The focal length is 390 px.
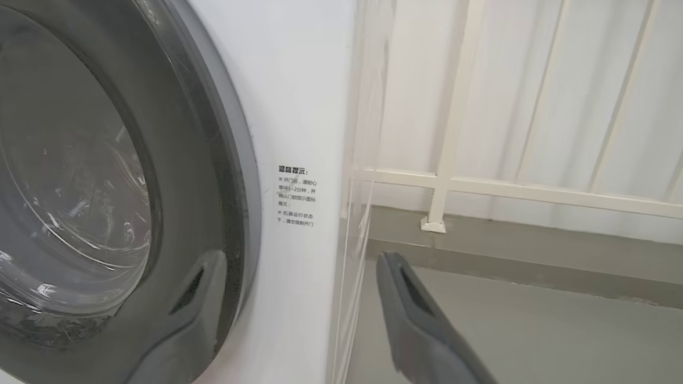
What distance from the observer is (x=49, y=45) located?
34.1 centimetres

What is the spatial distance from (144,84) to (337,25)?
0.136 meters

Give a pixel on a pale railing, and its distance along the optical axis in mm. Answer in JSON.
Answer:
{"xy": [463, 76], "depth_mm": 1129}

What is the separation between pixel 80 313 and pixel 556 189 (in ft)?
4.104

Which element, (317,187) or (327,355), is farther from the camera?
(327,355)

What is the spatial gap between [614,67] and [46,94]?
1389 mm

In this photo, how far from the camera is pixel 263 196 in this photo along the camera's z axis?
0.305m

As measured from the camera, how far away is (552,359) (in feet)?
2.908

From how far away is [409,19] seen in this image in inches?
48.42

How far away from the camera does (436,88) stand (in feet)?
4.169

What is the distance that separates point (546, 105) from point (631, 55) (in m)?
0.238

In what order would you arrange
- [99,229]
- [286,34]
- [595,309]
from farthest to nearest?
1. [595,309]
2. [99,229]
3. [286,34]

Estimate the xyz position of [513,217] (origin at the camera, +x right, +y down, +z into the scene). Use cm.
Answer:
(58.3, 9.3, 140.9)

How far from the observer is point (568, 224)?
138.9cm

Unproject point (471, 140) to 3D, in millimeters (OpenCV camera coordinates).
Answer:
(413, -162, 1335)

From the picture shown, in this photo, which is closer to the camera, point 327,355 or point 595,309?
point 327,355

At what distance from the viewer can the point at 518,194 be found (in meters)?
1.249

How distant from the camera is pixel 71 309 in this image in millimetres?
384
